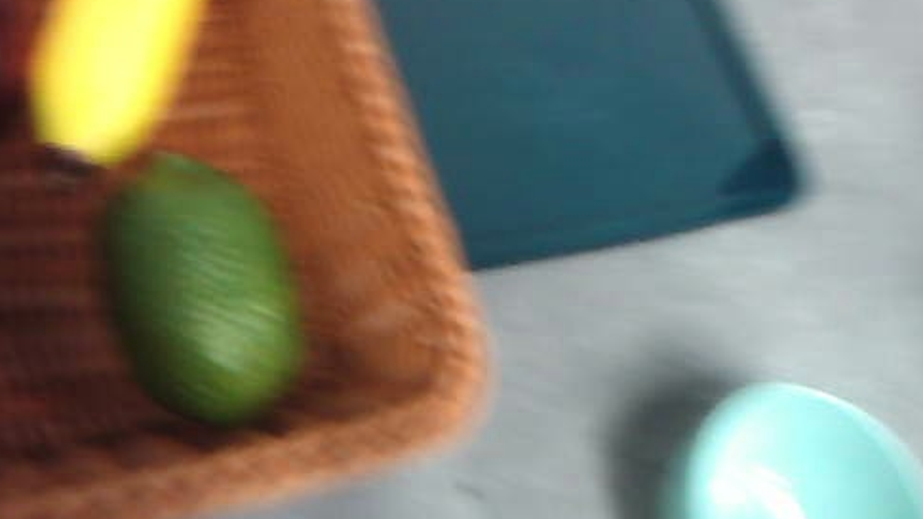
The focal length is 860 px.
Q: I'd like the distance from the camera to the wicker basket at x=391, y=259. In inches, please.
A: The wicker basket at x=391, y=259 sits about 11.6 in away.
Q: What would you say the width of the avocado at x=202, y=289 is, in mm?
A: About 53 mm, judging by the image.
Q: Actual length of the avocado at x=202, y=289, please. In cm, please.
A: Roughly 9.0 cm at its longest.
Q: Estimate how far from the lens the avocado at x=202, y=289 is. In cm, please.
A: 25.1 cm.
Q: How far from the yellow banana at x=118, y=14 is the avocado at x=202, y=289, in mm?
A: Straight line: 103 mm.
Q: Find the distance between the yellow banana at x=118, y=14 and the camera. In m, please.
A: 0.280 m or so.
